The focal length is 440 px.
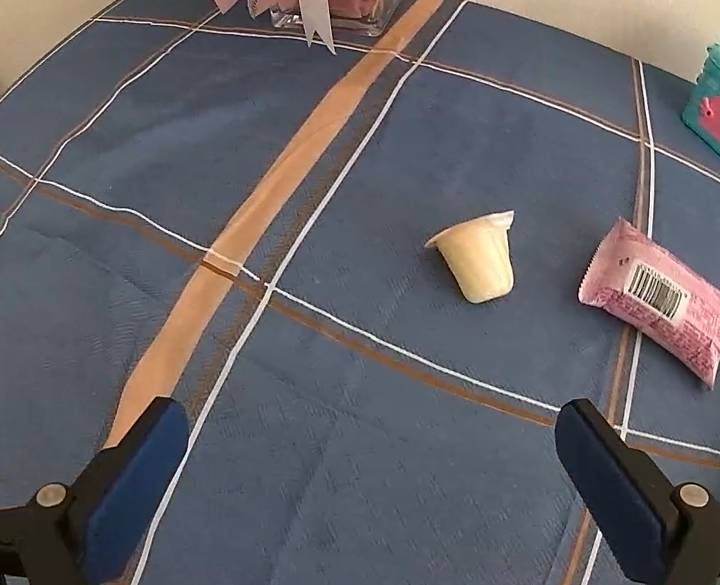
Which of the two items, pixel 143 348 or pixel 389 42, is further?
pixel 389 42

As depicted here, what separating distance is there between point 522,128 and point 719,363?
0.685 feet

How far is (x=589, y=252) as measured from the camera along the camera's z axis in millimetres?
235

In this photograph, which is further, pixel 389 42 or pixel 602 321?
pixel 389 42

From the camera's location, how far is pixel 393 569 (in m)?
0.164

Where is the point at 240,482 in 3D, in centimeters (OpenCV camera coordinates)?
(-5.5, 8.7, 18.2)

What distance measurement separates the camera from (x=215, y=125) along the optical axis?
286 mm

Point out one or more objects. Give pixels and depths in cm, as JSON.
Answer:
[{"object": "jelly cup", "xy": [477, 257], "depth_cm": 20.4}, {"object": "pink packet", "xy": [661, 301], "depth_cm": 18.8}]

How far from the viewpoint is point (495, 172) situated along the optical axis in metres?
0.261

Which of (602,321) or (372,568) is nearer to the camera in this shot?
(372,568)

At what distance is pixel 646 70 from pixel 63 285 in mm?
542

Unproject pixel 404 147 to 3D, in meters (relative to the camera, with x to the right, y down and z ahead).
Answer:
(0.028, -0.094, 0.272)

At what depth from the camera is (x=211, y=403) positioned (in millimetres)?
198

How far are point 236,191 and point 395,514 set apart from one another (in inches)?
7.89

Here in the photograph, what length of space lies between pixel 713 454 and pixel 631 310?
104 mm

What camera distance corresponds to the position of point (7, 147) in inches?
11.60

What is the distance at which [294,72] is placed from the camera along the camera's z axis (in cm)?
31.3

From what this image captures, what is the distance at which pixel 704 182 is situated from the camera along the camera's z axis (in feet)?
0.863
